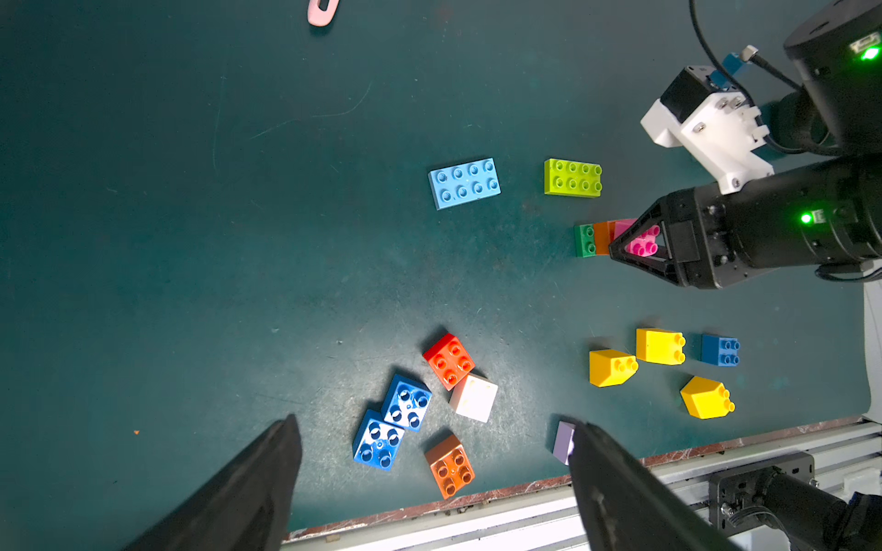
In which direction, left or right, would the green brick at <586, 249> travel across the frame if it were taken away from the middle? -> right
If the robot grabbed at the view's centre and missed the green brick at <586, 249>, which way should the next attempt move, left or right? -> right
